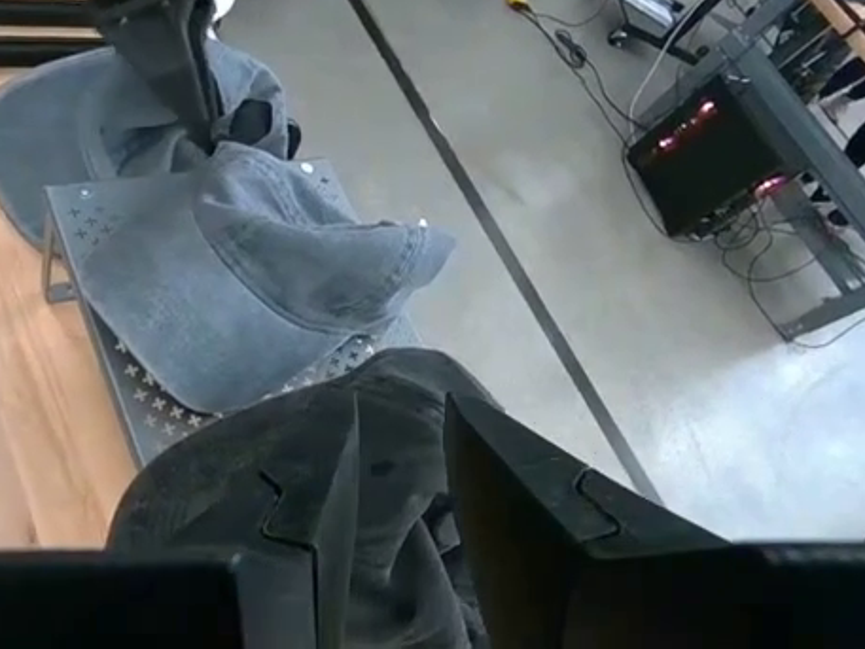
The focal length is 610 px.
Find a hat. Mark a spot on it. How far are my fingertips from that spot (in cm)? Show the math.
Where the fingertips would meet: pixel (409, 413), depth: about 10.9 cm
Hat: pixel (239, 277), depth: about 32.9 cm
Forward = object depth - fingertip depth = 32.9 - 10.9 = 22.0 cm
Right of the fingertips: about -7.0 cm
Down from the fingertips: about -3.6 cm
Distance = sqrt(forward^2 + right^2 + down^2) = sqrt(22.0^2 + (-7.0)^2 + (-3.6)^2) = 23.4 cm
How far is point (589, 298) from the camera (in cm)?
212.7
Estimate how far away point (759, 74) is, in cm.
230.1
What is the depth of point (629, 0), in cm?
315.0
